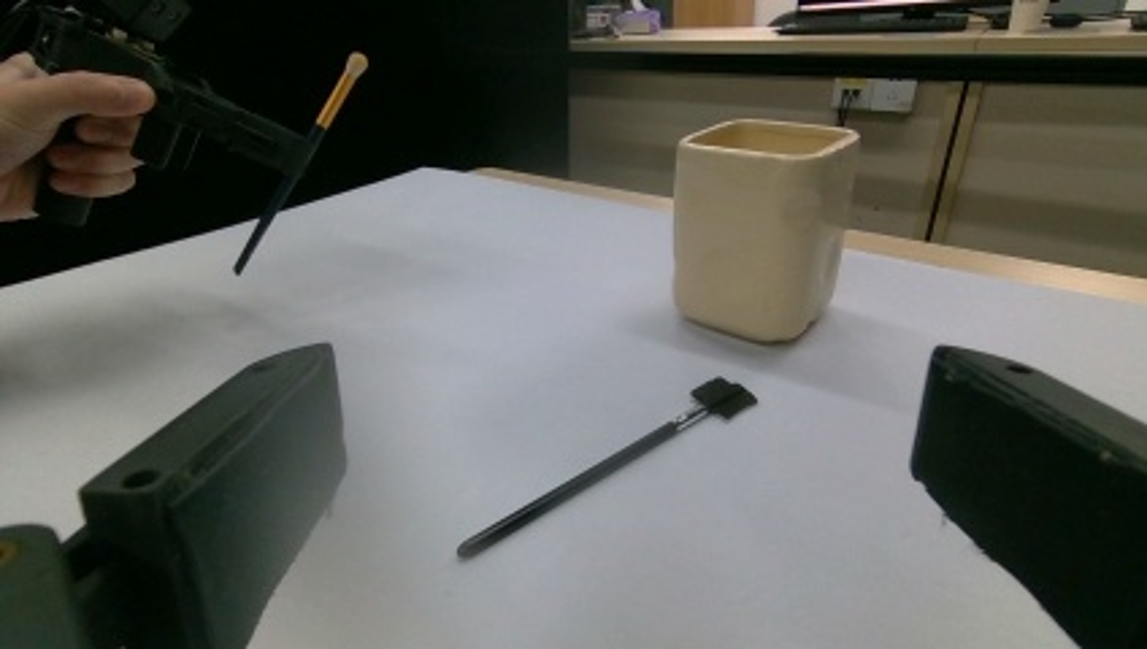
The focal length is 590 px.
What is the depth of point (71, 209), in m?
0.336
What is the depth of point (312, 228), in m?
0.571
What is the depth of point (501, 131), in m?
1.570
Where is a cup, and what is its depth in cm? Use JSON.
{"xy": [766, 171], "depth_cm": 29.1}
